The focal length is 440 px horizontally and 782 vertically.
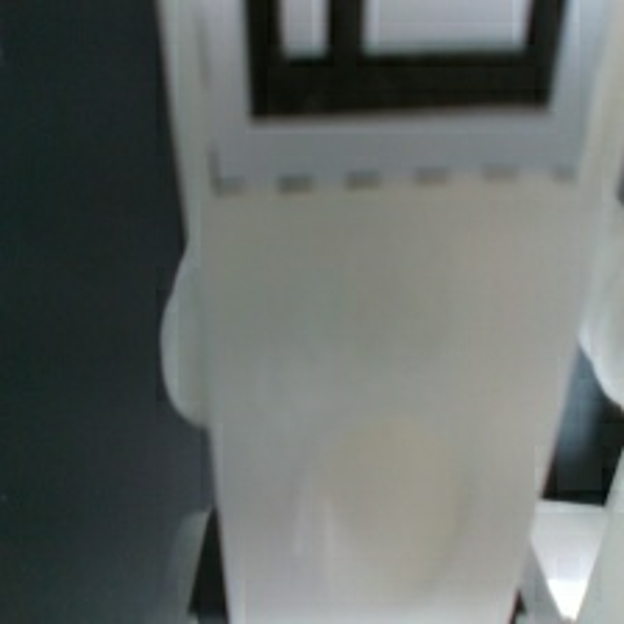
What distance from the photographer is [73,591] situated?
10.01 inches

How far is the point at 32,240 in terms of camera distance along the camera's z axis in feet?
0.622

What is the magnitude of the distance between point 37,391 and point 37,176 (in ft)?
0.212

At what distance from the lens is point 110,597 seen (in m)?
0.255

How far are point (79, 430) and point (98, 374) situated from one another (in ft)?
0.079

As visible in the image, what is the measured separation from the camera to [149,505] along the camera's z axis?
0.767ft

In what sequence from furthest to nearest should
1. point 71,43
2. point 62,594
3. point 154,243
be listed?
point 62,594
point 154,243
point 71,43

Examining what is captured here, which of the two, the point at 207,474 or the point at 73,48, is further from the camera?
the point at 207,474

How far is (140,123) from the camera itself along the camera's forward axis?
17.4 centimetres

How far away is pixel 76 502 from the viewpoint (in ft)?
0.766

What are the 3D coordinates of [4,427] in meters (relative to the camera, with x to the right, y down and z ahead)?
(-0.155, 0.034, 0.219)

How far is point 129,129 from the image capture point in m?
0.175

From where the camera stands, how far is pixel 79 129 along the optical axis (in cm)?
17.5

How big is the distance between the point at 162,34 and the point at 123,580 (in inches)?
6.93

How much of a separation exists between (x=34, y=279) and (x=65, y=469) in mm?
63

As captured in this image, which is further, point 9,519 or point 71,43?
point 9,519

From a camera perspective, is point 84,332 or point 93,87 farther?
point 84,332

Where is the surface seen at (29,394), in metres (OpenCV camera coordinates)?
(-0.139, 0.024, 0.213)

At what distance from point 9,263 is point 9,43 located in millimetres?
56

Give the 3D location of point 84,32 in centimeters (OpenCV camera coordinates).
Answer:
(-8.6, -5.8, 16.4)

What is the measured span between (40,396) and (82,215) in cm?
6.4

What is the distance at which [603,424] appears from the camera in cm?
21.9

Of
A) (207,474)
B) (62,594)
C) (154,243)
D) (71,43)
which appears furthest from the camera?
(62,594)
